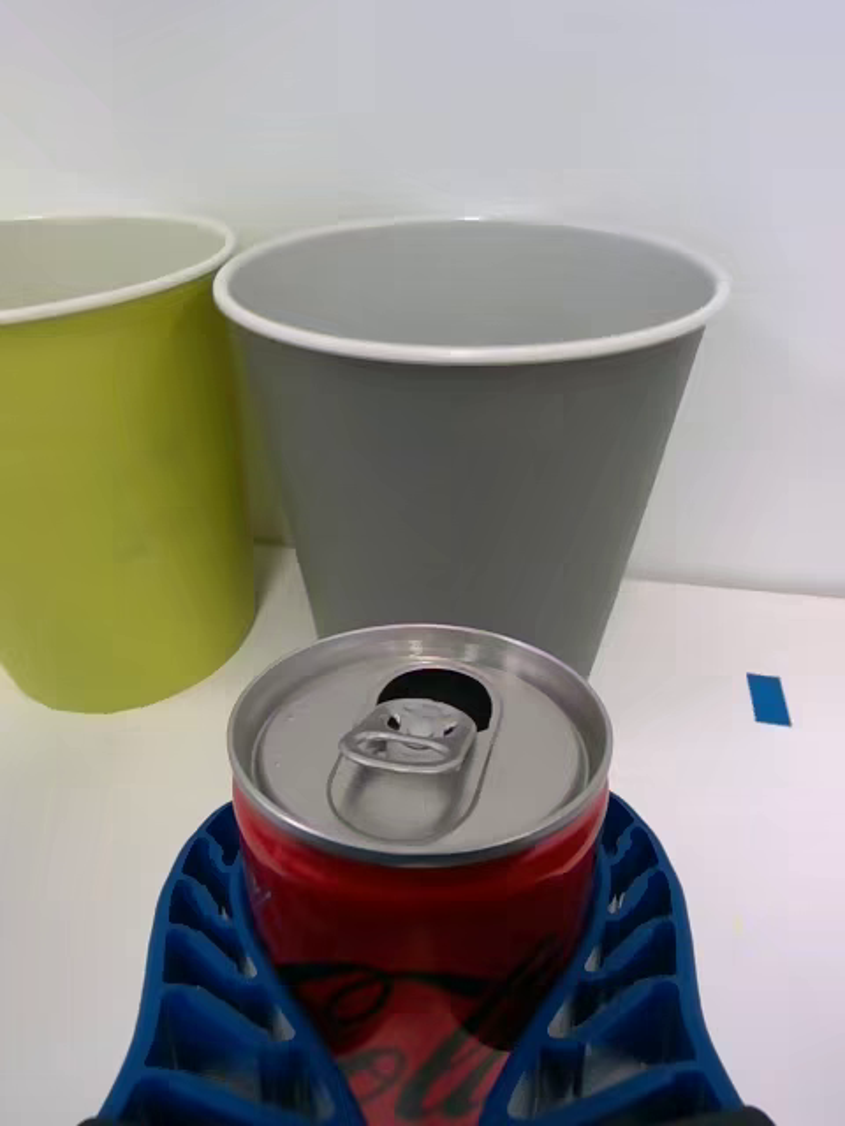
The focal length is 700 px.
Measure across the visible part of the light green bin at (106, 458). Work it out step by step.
Actual span ≈ 27.7 cm
Opposite edges: (128, 219), (128, 708)
Span in pixels = 708 - 219 = 489 px
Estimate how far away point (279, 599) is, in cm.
48.1
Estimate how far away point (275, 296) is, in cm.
32.4
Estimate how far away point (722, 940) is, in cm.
29.1
